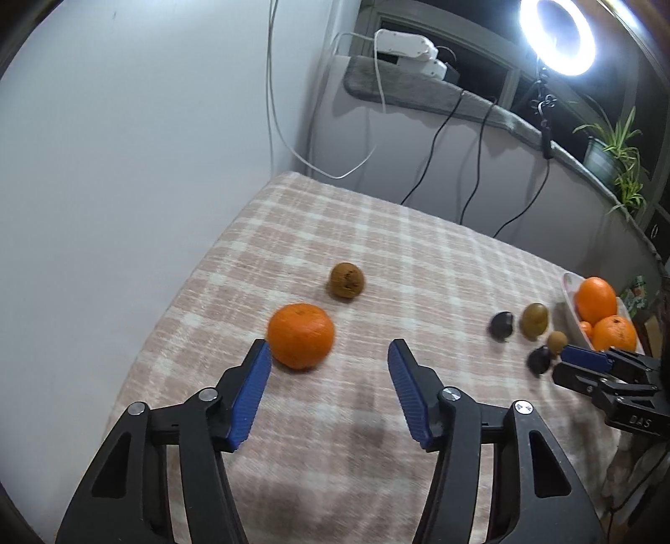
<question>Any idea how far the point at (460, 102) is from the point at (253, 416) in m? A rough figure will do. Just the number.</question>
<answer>0.52</answer>
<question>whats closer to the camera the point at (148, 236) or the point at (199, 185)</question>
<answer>point at (148, 236)</answer>
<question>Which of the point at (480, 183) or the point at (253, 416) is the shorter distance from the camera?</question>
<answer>point at (253, 416)</answer>
